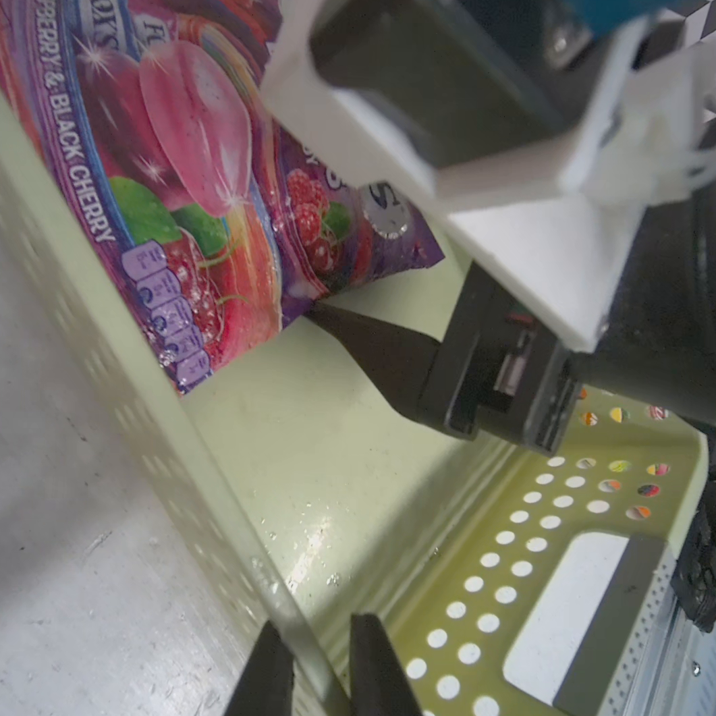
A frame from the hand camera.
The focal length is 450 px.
The sideways correction needed to align the end effector with the basket at (335, 511) is 18 mm to the right.
The forward offset of the basket at (335, 511) from the gripper's fingertips along the gripper's axis is 83 mm.
